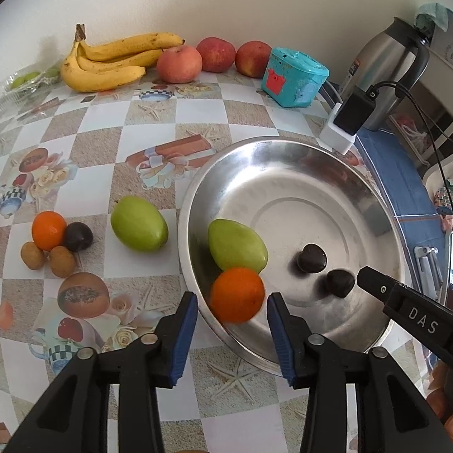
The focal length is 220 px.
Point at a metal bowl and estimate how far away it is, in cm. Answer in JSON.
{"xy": [290, 191], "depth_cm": 22.6}
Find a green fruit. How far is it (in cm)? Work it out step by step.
Pixel: (235, 244)
Edge pixels: (208, 243), (266, 248)
Apparent size = √((266 − 208)² + (248 − 243)²) = 58 px
Physical size ≈ 4.3 cm
Distance from the camera = focal length × physical size / apparent size = 220 × 4.3 / 58 = 16.3 cm
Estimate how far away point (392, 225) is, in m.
0.200
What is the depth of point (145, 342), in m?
0.071
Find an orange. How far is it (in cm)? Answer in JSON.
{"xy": [237, 293], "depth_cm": 12.1}
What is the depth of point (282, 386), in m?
0.150
